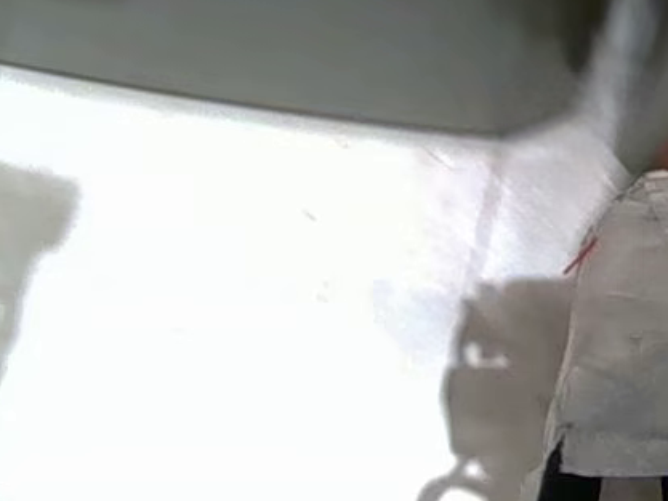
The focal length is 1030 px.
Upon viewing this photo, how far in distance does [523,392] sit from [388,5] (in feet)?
0.89

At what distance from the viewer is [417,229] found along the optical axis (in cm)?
70.6

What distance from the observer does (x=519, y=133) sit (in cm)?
69.9

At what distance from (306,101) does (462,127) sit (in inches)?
3.98

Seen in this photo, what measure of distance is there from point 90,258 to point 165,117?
0.343 feet

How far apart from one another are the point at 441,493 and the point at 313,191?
217mm

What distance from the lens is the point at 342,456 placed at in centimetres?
67.3

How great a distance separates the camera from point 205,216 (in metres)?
0.72

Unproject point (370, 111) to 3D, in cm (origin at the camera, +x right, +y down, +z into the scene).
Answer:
(2.6, -9.1, 68.8)

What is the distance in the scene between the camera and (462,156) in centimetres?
71.6

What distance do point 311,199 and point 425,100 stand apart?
0.11 m

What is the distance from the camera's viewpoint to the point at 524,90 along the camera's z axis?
62.6cm

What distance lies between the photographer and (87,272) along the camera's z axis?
2.362 ft

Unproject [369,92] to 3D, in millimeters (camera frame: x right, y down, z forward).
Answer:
(23, -99, 658)

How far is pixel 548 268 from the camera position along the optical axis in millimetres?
691

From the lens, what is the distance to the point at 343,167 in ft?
2.37

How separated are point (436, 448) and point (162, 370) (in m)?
0.18

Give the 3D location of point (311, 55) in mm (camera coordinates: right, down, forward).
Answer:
(-10, -113, 619)
